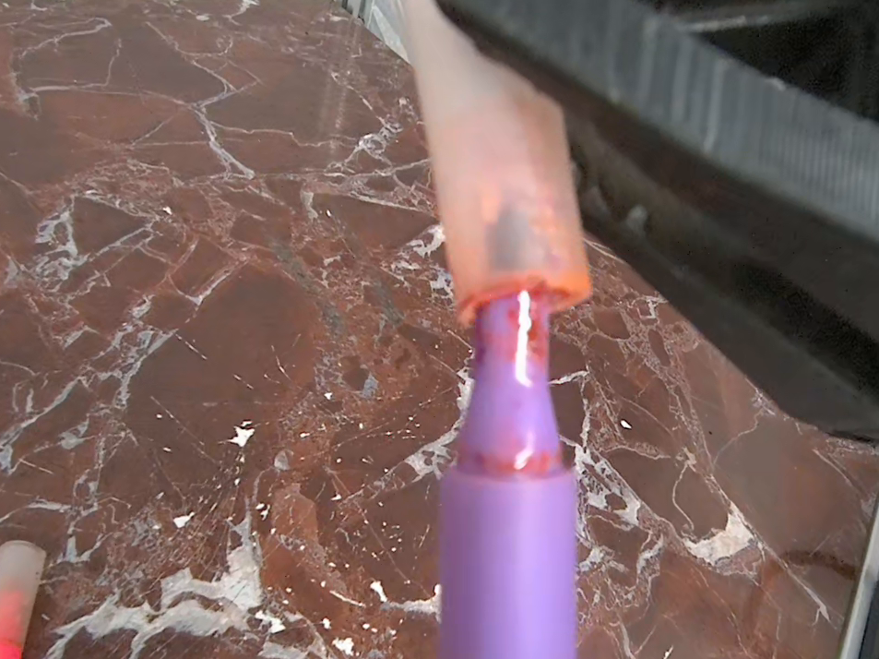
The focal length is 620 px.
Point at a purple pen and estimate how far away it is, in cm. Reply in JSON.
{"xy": [508, 496], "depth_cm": 6.1}
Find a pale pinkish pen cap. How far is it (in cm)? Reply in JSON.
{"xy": [5, 611], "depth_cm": 21.5}
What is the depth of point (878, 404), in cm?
8.7
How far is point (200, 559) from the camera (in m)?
0.26
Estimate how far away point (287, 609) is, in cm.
26.5
